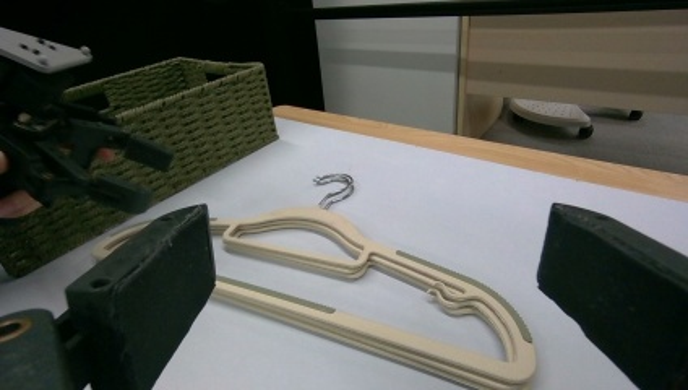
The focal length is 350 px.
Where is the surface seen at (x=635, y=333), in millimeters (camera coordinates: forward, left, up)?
(69, -58, -28)

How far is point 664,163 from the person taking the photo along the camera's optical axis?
4.696 feet

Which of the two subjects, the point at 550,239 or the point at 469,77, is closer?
the point at 550,239

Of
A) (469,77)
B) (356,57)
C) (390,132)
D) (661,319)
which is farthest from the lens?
(356,57)

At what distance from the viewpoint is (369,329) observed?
0.254 metres

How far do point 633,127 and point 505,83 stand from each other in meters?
0.832

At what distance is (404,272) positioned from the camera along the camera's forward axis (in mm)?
301

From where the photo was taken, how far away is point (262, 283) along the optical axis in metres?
0.316

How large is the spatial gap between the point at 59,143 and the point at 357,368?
0.298 meters

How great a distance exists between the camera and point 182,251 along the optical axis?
0.256 ft

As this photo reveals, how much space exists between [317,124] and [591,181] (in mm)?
439

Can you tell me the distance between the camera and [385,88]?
1642 millimetres

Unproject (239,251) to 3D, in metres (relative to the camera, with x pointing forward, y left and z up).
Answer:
(0.358, 0.106, -0.057)

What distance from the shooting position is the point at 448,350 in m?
0.237

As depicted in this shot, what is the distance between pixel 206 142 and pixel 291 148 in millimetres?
125

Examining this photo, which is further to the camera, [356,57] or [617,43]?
[356,57]

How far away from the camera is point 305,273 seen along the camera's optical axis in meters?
0.320
